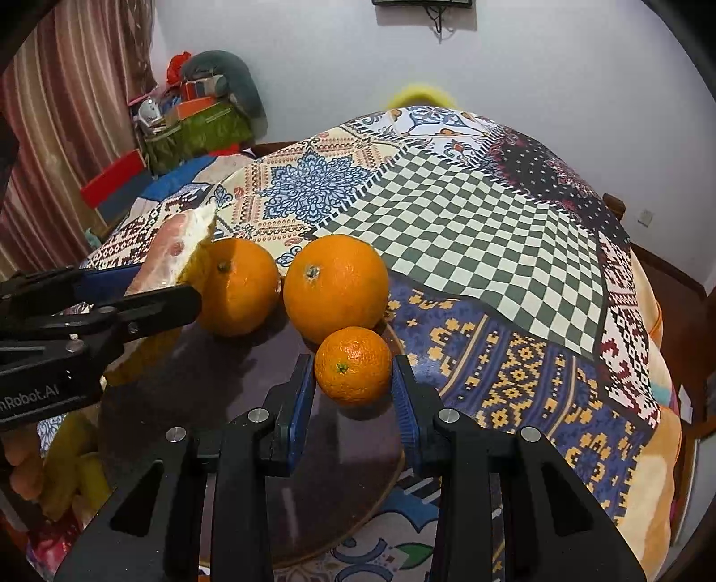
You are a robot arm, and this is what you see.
### Wedging a spacer between the small orange near (353, 365) and the wedge near (178, 250), should it be placed just left or right of the small orange near (353, 365) in the image?
Left

### Suppose the image is cut in two down the middle and only the right piece is saved. Is the wedge near (178, 250) in the saved piece?
No

### Imagine wiping the image blank with a sideways stroke beginning at the right border. Does the green bag near (193, 130) vanish ahead of the centre point?
No

### Does dragging the green bag near (193, 130) rightward take it away from the middle of the image?
No

